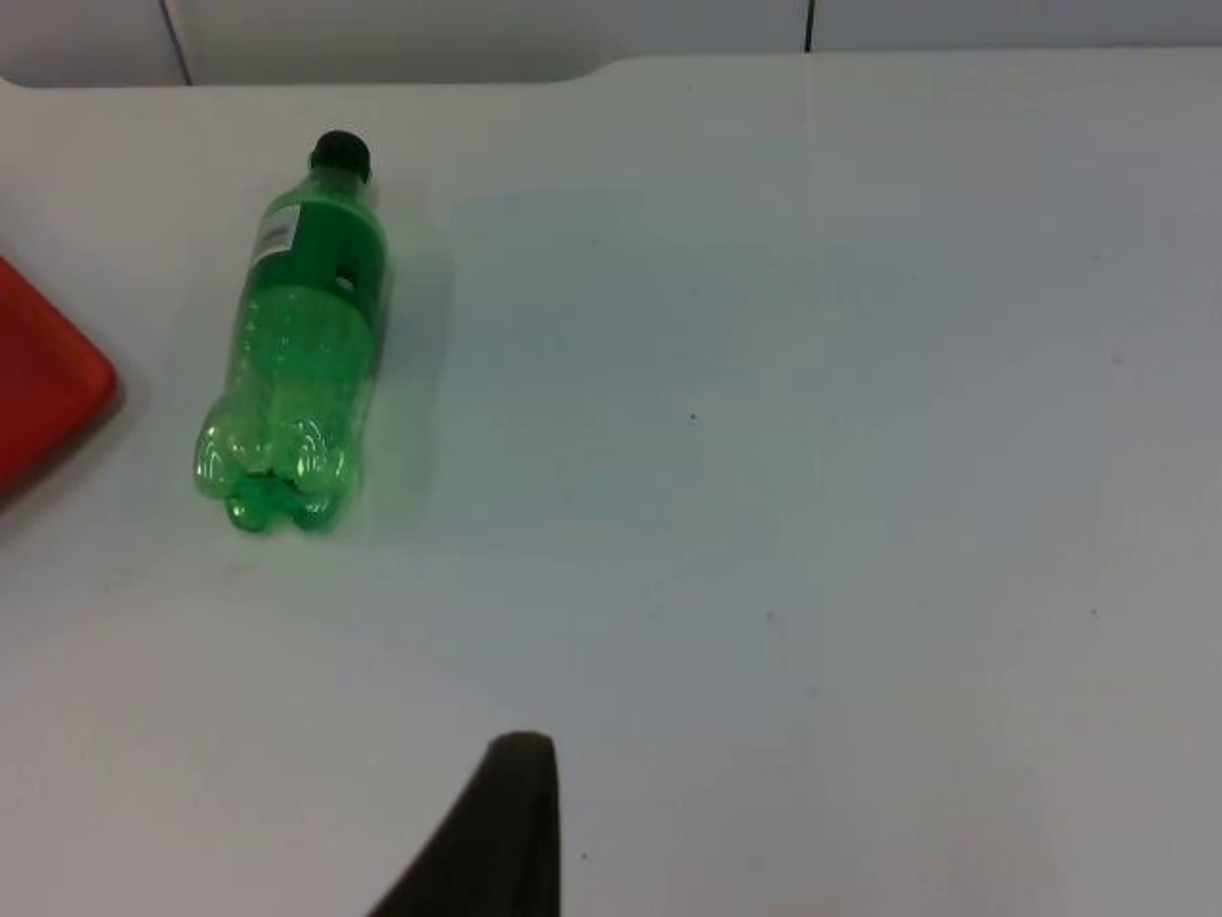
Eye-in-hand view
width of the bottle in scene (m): 0.06
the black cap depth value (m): 0.60
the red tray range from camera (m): 0.55
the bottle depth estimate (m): 0.47
